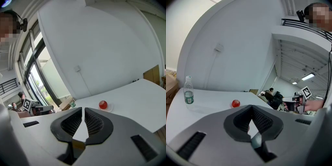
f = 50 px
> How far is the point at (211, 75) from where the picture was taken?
~0.51 metres
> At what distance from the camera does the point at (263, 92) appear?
~3.05 metres
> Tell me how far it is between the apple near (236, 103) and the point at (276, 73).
~4.93 metres
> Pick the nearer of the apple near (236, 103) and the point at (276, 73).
The apple near (236, 103)
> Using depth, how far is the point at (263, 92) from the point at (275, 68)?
~2.02 metres
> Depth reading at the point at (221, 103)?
~0.42 metres
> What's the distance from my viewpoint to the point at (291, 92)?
~3.84 metres
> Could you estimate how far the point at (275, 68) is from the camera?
~3.31 metres
